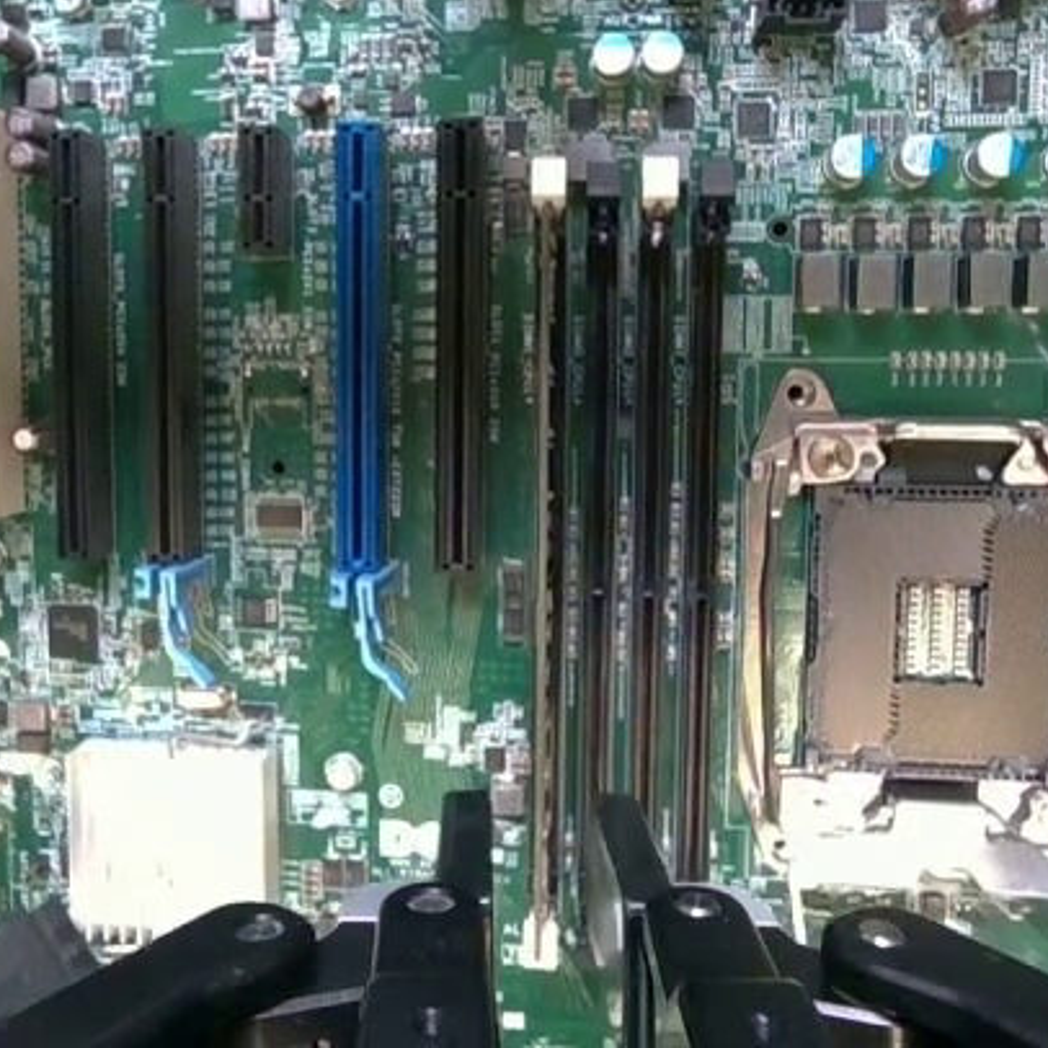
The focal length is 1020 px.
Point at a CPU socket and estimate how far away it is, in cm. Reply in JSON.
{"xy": [940, 625], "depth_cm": 20.3}
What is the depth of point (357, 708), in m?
0.22
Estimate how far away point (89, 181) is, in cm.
21.2
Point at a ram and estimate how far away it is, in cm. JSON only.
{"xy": [553, 582], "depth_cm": 21.1}
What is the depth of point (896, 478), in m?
0.20
